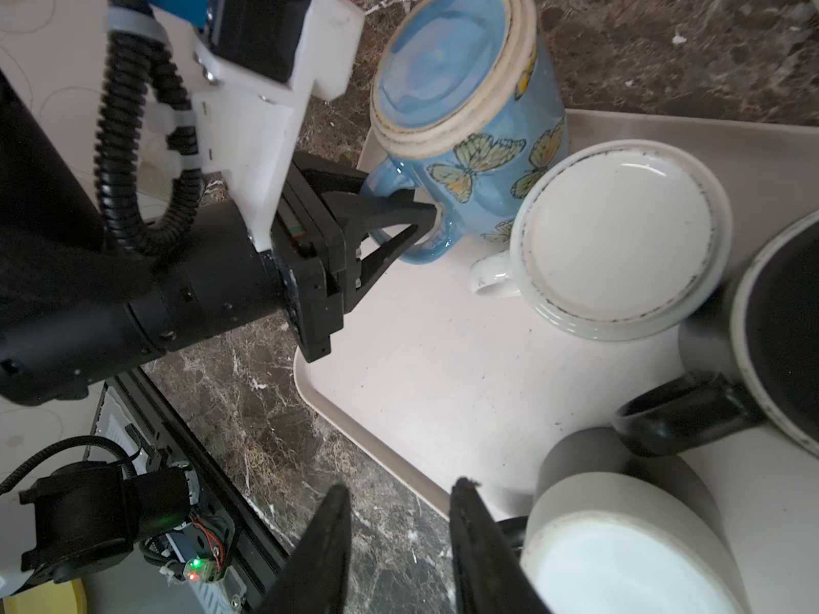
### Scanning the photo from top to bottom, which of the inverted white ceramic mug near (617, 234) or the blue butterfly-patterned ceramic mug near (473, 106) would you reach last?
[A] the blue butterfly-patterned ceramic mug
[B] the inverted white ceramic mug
B

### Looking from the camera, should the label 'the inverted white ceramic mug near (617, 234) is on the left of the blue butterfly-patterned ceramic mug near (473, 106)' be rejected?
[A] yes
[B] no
A

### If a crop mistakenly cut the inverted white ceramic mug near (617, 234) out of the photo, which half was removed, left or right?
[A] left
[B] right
B

